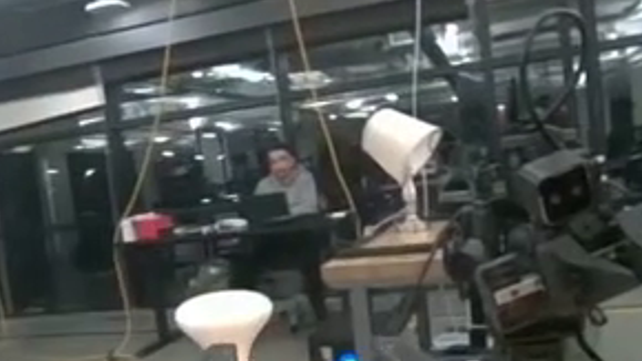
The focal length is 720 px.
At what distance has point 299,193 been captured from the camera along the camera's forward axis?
437.0cm

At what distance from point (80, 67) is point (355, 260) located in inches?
144.95

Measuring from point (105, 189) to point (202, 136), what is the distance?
84.0 cm

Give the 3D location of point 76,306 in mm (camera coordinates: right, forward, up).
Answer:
(-1842, 5176, -945)

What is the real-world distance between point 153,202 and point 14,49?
1.594 meters

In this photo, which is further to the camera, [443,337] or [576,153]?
[443,337]

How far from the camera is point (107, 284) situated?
5.113 meters

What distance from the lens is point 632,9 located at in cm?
437.5

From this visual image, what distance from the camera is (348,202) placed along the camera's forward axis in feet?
13.898

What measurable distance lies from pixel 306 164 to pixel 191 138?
40.21 inches

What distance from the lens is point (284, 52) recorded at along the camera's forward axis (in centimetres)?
486.5

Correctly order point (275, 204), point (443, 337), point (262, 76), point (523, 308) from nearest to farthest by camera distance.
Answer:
point (523, 308)
point (443, 337)
point (275, 204)
point (262, 76)

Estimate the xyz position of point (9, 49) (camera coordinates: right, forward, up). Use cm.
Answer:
(-233.2, 523.8, 98.0)

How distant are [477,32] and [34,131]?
3.173 meters

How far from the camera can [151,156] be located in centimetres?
504.4

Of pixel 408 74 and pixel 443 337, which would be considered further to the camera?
pixel 408 74

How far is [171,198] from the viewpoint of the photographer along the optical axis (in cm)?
499.8

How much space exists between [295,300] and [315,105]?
1.306 meters

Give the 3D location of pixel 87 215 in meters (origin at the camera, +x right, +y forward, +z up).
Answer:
(-1.725, 5.136, -0.259)

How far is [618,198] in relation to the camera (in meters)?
0.606

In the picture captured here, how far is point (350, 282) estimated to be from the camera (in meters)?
2.102

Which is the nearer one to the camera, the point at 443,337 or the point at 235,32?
the point at 443,337

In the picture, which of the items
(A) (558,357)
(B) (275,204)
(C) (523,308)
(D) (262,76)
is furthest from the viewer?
(D) (262,76)
